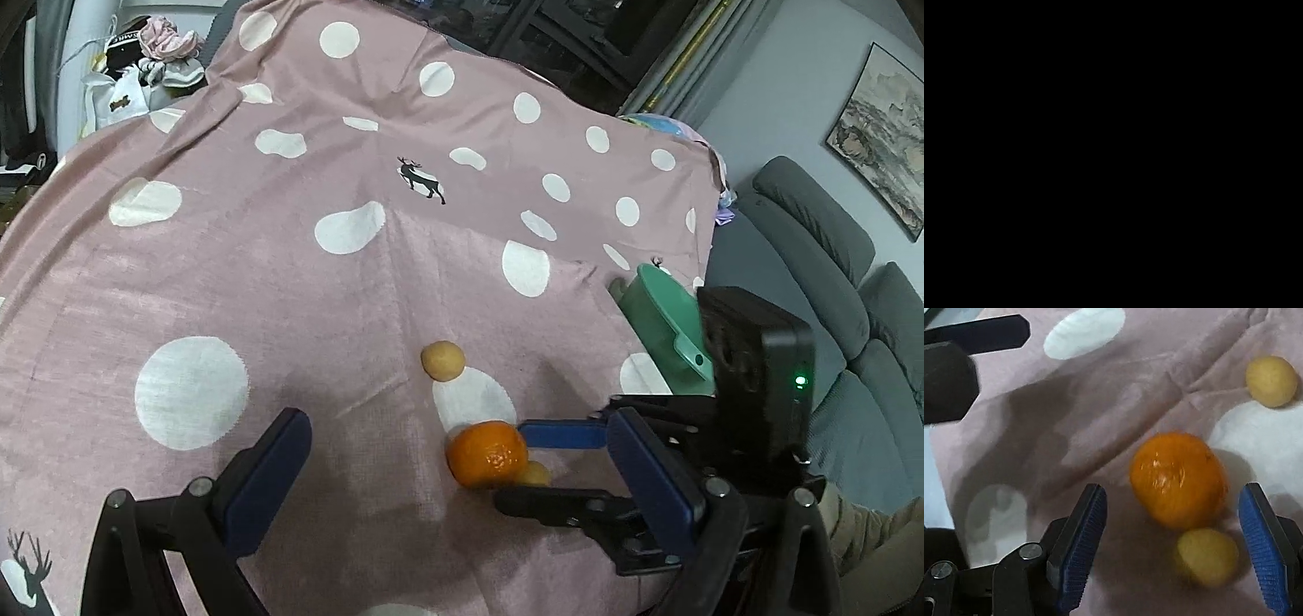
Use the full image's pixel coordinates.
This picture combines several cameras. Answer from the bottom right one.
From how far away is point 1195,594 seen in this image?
0.13m

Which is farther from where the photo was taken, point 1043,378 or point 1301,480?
point 1043,378

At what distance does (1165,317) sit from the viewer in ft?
0.71

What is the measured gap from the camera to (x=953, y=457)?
24.4 cm

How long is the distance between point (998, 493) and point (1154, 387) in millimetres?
123

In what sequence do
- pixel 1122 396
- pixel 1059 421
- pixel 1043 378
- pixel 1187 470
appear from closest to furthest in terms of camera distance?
pixel 1187 470, pixel 1122 396, pixel 1059 421, pixel 1043 378

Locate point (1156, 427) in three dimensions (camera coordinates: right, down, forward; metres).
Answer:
(0.021, -0.017, 0.157)

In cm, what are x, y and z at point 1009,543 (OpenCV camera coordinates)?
(-6.3, 5.1, 18.1)

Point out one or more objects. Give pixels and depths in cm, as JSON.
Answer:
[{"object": "orange", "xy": [1179, 486], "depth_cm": 11.8}]

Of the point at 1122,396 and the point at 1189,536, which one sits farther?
the point at 1122,396

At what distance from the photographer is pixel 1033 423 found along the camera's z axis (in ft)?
0.69

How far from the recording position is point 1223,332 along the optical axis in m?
0.16

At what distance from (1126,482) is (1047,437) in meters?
0.07

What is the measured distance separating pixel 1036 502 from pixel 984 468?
0.09m

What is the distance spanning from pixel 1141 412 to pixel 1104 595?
0.288ft

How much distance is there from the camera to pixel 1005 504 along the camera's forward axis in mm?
195

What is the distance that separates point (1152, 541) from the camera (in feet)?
0.46

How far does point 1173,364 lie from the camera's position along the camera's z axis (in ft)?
0.51
